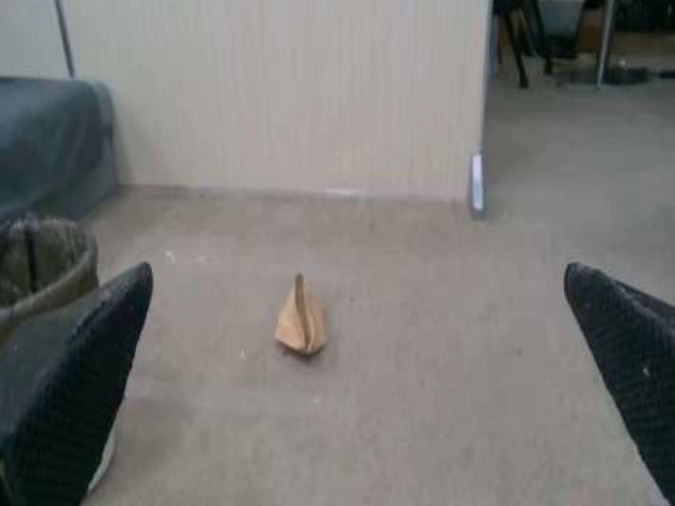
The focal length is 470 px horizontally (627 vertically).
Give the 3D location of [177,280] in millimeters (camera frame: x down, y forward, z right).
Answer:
(52, 1135, -393)

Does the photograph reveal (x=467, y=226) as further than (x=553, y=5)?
No

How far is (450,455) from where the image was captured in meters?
0.69

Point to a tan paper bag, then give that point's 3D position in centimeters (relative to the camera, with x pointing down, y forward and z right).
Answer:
(301, 320), at (10.4, 95.3, -7.5)

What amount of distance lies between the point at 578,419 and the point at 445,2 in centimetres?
94.8

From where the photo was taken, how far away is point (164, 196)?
1.61 m

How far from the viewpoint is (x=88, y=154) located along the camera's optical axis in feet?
4.85

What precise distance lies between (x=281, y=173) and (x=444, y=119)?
0.55 metres

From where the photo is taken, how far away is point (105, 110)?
61.79 inches

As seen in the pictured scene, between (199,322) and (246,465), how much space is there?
0.37m

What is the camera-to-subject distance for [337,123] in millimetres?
1523

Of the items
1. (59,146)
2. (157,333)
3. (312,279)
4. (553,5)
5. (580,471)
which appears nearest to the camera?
(580,471)

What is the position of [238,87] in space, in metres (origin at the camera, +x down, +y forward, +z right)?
(-0.404, 1.529, -0.324)

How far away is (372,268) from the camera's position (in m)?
1.17

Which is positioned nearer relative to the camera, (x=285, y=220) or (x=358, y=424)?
(x=358, y=424)

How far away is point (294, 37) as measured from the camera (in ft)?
4.75

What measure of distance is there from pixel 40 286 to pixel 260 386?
1.234ft

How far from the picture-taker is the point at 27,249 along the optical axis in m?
0.70
